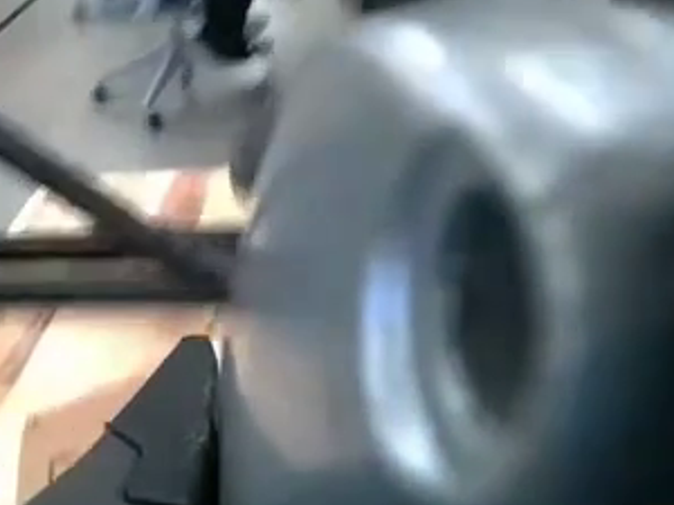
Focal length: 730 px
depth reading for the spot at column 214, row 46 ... 2.5 m
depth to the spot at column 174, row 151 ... 2.3 m
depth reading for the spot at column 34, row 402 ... 0.5 m
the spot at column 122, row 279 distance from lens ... 0.5 m
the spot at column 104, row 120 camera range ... 2.5 m
